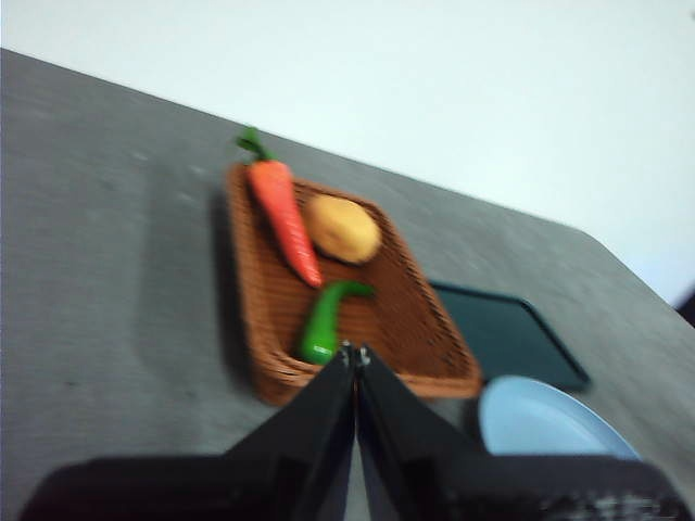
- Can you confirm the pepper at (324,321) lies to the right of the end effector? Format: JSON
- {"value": false}
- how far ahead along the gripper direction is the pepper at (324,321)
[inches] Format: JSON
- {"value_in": 9.4}
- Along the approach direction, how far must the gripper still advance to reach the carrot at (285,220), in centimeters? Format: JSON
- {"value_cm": 34.3}
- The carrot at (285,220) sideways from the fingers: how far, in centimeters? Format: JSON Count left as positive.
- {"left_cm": 6.8}
